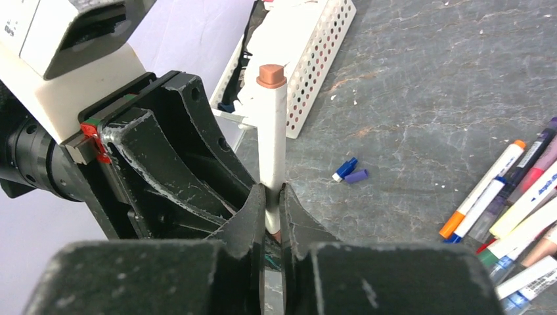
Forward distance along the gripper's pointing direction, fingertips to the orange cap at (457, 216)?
5.6 cm in the pointing direction.
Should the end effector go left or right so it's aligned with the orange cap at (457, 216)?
It's right for the orange cap at (457, 216).
